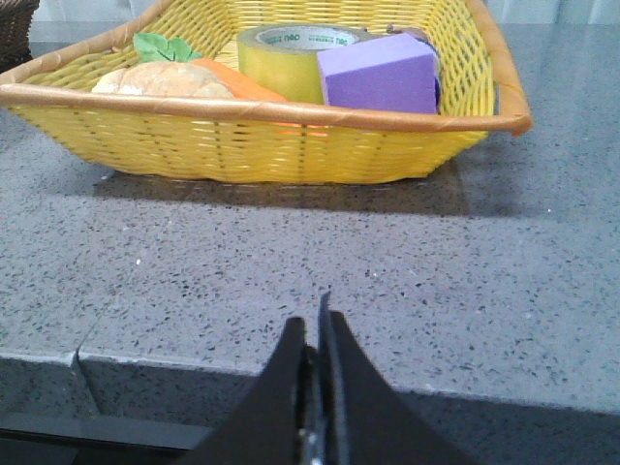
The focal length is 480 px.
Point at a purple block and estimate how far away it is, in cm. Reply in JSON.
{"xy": [384, 73], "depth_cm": 26.3}
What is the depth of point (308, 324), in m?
0.11
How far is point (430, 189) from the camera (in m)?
0.29
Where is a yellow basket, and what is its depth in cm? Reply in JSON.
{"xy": [231, 140], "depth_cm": 25.2}
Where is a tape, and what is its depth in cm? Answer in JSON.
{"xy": [276, 52], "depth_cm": 33.8}
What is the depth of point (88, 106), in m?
0.24
